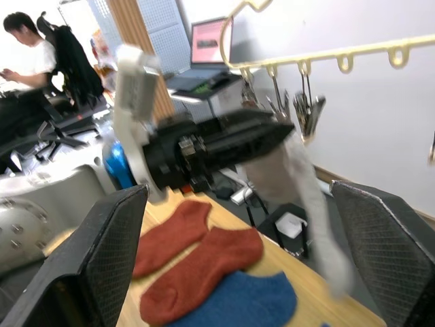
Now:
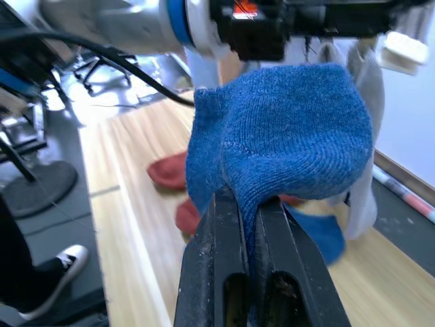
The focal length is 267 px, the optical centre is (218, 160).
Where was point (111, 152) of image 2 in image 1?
hidden
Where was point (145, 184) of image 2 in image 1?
hidden
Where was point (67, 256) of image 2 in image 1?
out of view
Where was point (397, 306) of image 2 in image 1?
out of view
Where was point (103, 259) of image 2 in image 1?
out of view
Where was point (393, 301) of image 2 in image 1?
out of view
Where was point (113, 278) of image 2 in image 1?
out of view
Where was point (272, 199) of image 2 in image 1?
on the gripper
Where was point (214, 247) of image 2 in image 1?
on the gripper
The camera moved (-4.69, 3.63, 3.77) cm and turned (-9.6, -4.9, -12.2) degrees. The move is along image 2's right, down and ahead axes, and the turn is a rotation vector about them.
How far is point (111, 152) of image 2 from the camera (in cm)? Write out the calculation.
In image 1: hidden, so can't triangulate
Depth ≈ 47.2 cm
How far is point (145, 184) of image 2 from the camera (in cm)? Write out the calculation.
In image 1: hidden, so can't triangulate
Depth ≈ 40.5 cm
